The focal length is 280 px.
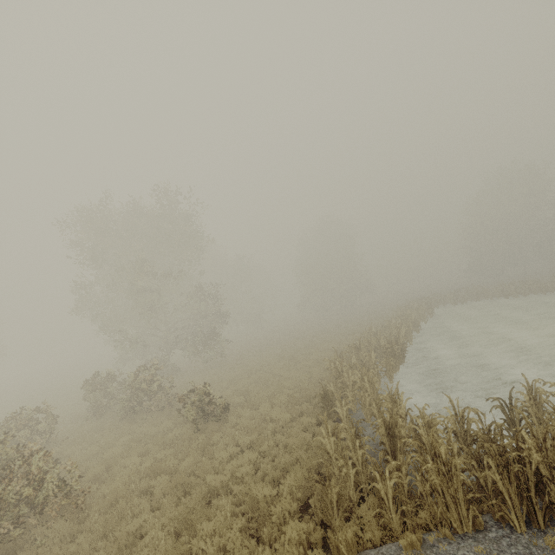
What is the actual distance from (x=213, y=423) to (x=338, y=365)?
20.8ft

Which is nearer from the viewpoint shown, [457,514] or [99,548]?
[457,514]

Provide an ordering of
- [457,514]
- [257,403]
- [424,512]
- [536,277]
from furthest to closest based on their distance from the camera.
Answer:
1. [536,277]
2. [257,403]
3. [424,512]
4. [457,514]

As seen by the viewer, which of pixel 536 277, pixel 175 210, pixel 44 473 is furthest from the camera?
pixel 536 277

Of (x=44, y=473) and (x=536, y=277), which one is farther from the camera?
(x=536, y=277)

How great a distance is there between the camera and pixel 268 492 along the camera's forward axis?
23.0 ft

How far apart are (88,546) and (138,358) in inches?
943

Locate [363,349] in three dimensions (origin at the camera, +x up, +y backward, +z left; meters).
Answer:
(-4.05, -15.53, -4.83)

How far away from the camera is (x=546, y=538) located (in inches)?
177

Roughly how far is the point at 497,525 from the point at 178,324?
3145 centimetres

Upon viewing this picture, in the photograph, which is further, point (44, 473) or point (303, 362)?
point (303, 362)

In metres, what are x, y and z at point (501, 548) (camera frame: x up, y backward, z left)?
(-4.44, -4.55, -3.67)

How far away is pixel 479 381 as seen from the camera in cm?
1245

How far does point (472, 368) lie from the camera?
46.2 feet

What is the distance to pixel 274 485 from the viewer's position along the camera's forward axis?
7.87 meters

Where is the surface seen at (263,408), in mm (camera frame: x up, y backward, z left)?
(-5877, -12414, 640)

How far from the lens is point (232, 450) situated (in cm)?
977
